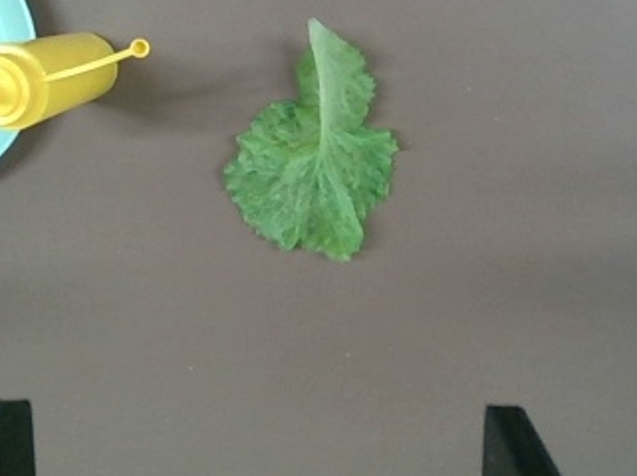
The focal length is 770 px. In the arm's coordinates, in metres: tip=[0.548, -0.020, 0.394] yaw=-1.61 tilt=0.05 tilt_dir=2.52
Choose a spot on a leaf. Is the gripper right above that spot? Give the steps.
Leaf: pixel (308, 171)
Spot straight below the gripper: (311, 141)
Gap right in the picture ~ -0.003 m
Gap up in the picture ~ -0.021 m
Picture right, in the arm's axes = (cos(yaw), sin(yaw)) = (cos(-1.61), sin(-1.61)) = (-0.039, -0.999)
Picture up, in the arm's axes = (-sin(yaw), cos(yaw)) = (0.999, -0.039)
Move = gap right * picture right + gap up * picture up = -0.003 * (-0.039, -0.999) + (-0.021) * (0.999, -0.039) = (-0.021, 0.004) m
Goal = tip + move = (0.548, -0.020) + (-0.021, 0.004) = (0.527, -0.016) m
Distance to move = sqrt((-0.021)**2 + 0.004**2) = 0.021 m
Lined up (within 0.02 m)? 0.021 >= 0.02, so no
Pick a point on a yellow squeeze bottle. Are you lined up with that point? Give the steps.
Yellow squeeze bottle: pixel (18, 82)
Spot straight below the gripper: (311, 141)
Gap right in the picture ~ -0.149 m
Gap up in the picture ~ 0.055 m
Picture right, in the arm's axes = (cos(yaw), sin(yaw)) = (cos(-1.61), sin(-1.61)) = (-0.039, -0.999)
Picture up, in the arm's axes = (-sin(yaw), cos(yaw)) = (0.999, -0.039)
Move = gap right * picture right + gap up * picture up = -0.149 * (-0.039, -0.999) + 0.055 * (0.999, -0.039) = (0.061, 0.147) m
Goal = tip + move = (0.548, -0.020) + (0.061, 0.147) = (0.609, 0.127) m
Distance to move = sqrt(0.061**2 + 0.147**2) = 0.159 m
Lined up (within 0.02 m)? 0.159 >= 0.02, so no
